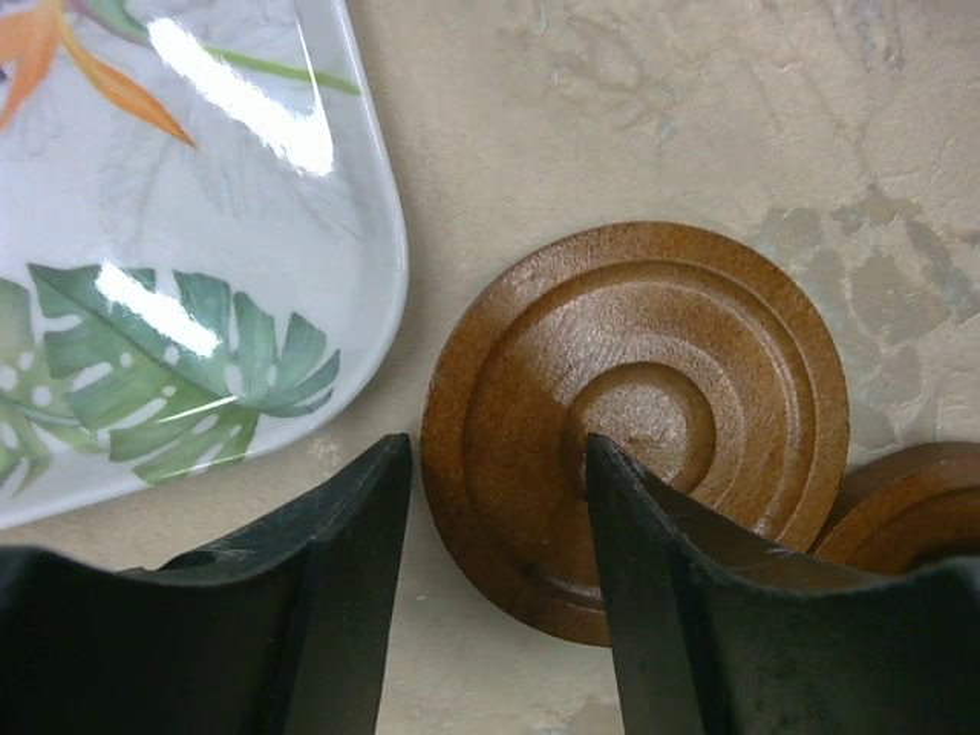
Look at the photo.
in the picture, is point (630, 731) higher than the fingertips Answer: no
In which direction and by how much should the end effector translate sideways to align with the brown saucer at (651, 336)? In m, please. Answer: right 0.039 metres
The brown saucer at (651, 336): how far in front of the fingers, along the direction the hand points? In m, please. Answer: about 0.023 metres
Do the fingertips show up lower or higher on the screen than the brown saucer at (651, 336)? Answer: lower
